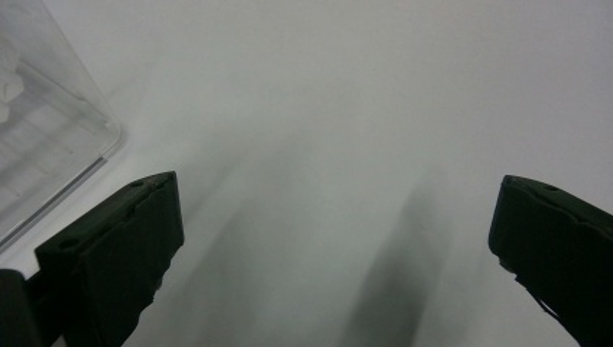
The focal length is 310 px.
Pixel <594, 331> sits 6 centimetres from the camera.
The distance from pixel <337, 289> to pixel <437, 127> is 9 centimetres.
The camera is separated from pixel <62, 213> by 11 centimetres.
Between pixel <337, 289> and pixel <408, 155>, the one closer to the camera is pixel <337, 289>.
